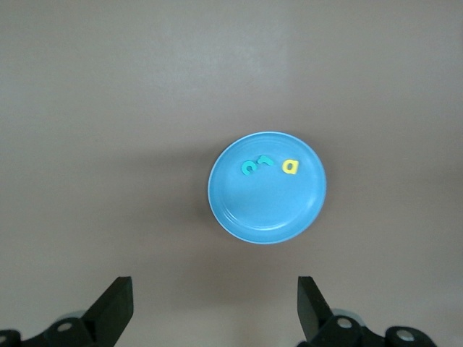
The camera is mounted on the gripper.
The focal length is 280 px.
The blue plate is approximately 7.8 inches in width.
The distance from the camera to the blue plate is 19.1 inches.
